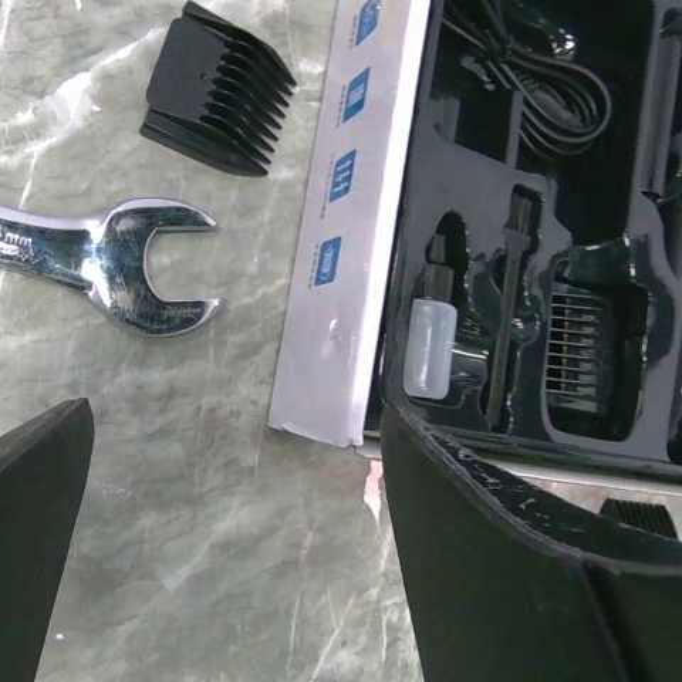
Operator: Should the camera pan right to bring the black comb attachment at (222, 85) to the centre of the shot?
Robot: No.
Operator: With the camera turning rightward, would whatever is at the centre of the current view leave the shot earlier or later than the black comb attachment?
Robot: Later.
